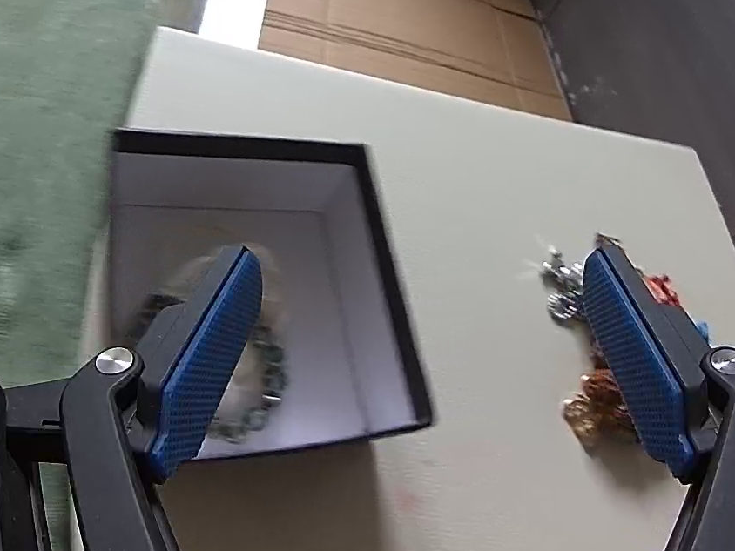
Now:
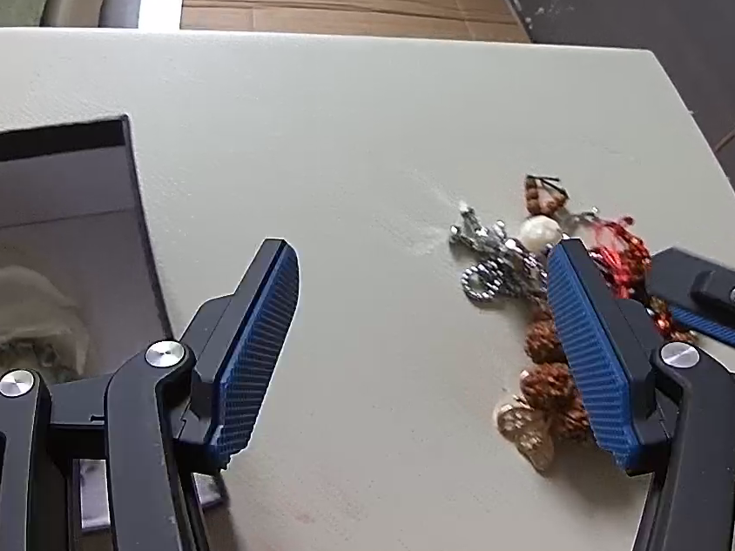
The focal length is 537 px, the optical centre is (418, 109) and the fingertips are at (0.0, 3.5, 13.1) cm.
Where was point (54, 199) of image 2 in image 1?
[260, 194]
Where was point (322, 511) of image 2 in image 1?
[440, 457]
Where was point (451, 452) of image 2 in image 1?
[532, 426]
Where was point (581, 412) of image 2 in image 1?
[625, 405]
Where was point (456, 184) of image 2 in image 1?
[547, 231]
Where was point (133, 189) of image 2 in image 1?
[367, 205]
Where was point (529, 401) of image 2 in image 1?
[591, 395]
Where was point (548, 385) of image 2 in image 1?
[607, 382]
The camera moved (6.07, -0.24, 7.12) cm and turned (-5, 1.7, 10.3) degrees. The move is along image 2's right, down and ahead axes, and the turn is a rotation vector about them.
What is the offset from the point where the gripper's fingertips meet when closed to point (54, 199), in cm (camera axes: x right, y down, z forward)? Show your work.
In image 1: (260, 194)
Lens distortion: too large to triangulate
Estimated depth ≈ 15.5 cm
Right of the camera ≈ -12.8 cm
Down from the camera ≈ 3.2 cm
From the fingertips = (right, down, depth) − fingertips = (-12.8, 3.2, 15.5) − (0.0, 3.5, 13.1) = (-12.8, -0.3, 2.4) cm
Between the fingers? no
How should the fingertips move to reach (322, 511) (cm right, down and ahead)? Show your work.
In image 1: (440, 457)
Lens distortion: too large to triangulate
Estimated depth ≈ 13.9 cm
Right of the camera ≈ -3.2 cm
Down from the camera ≈ 13.3 cm
From the fingertips = (right, down, depth) − fingertips = (-3.2, 13.3, 13.9) − (0.0, 3.5, 13.1) = (-3.2, 9.8, 0.8) cm
Between the fingers? no
